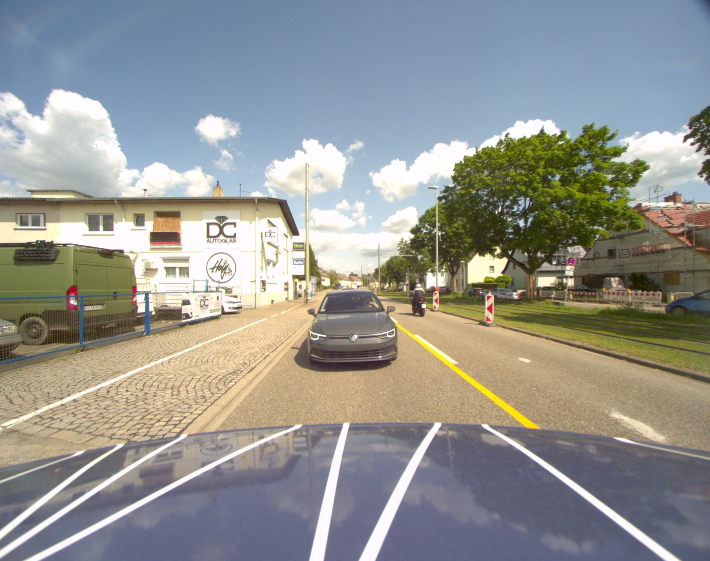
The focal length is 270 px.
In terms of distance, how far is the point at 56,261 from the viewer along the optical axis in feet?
21.0

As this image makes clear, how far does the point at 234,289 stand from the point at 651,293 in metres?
30.7

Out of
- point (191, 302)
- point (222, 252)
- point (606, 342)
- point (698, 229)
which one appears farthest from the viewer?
point (698, 229)

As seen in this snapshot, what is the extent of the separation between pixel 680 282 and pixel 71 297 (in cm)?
3994

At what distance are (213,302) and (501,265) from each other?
206 feet

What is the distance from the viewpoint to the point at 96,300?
7.10 meters

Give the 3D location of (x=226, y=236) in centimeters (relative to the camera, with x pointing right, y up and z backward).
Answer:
(-850, 291, -1764)

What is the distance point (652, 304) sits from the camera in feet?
70.0

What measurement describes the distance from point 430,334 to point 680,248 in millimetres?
29612

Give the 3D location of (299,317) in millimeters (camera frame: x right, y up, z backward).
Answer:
(-3078, -2005, -14491)

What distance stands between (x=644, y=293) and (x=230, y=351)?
2958cm

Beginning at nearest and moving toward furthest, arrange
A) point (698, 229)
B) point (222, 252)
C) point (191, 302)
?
point (191, 302), point (222, 252), point (698, 229)

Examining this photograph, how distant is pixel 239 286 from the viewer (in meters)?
17.6

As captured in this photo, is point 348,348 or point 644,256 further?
point 644,256

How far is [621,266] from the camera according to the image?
29768 millimetres

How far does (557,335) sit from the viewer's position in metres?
9.05

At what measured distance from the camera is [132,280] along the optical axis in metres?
8.28

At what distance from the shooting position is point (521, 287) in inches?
1827

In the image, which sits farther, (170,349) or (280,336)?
(280,336)

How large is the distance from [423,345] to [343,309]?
247cm

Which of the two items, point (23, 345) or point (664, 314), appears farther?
point (664, 314)

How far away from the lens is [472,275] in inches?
2387

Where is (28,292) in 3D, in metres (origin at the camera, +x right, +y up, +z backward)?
(-7.96, -0.31, -6.32)
